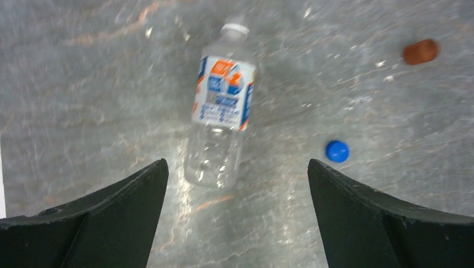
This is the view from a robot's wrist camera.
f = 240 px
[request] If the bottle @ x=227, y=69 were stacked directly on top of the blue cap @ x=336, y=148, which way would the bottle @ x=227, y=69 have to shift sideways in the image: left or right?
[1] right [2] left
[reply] [1]
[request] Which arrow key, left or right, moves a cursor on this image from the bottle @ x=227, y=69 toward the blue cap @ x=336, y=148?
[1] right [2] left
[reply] [1]
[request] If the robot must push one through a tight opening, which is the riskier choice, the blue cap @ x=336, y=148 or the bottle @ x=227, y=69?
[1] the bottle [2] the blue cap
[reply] [1]
